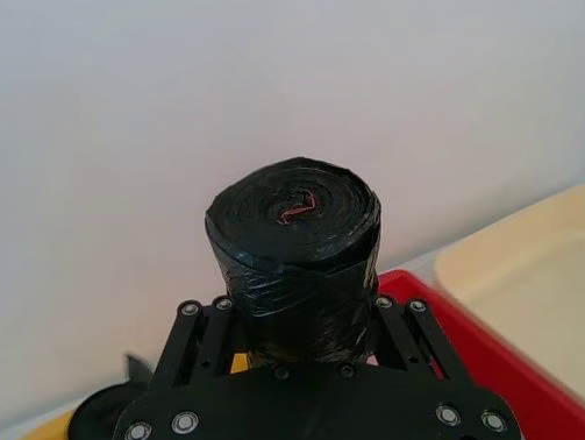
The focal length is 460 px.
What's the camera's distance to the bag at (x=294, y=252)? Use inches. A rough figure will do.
5 inches
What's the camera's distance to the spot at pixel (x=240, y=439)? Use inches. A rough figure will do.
4 inches
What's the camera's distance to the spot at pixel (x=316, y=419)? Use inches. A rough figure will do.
4 inches
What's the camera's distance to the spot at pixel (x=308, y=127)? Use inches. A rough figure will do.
17 inches
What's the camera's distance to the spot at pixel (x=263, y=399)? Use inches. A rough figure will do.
4 inches
